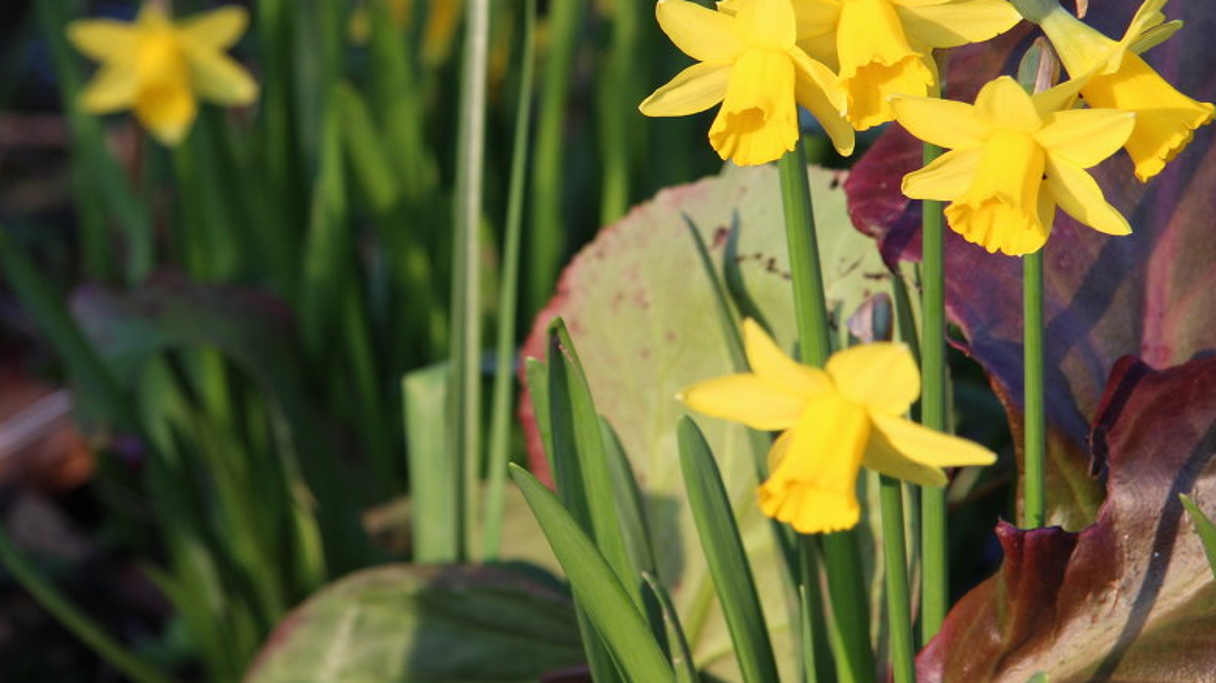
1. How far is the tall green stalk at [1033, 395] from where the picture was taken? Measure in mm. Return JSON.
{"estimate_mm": 429}
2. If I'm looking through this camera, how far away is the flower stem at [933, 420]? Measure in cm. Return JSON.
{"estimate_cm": 43.6}
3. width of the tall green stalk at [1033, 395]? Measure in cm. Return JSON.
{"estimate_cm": 0.4}
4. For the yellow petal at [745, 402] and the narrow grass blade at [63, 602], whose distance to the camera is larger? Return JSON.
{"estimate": "narrow grass blade"}
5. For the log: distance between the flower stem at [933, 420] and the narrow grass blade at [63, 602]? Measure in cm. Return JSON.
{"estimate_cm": 24.4}
